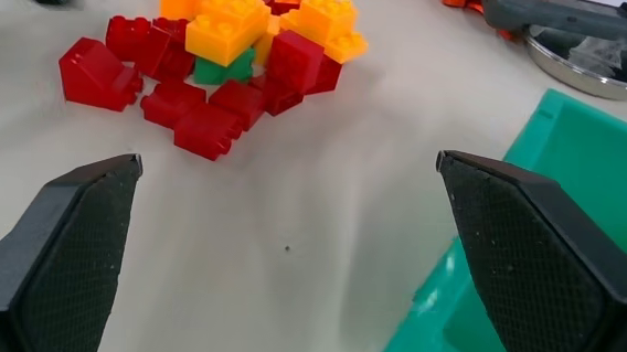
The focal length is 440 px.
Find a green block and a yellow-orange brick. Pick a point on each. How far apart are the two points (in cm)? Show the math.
Green block: pixel (224, 68), depth: about 28.6 cm
Yellow-orange brick: pixel (225, 28), depth: about 26.3 cm
Gap in the image plane: about 2.1 cm
Depth gap = 28.6 - 26.3 = 2.3 cm
Straight-line distance = sqrt(gap in the image plane^2 + depth gap^2) = sqrt(2.1^2 + 2.3^2) = 3.1 cm
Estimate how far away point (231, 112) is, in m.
0.268
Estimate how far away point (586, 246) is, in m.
0.062
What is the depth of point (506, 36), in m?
0.457
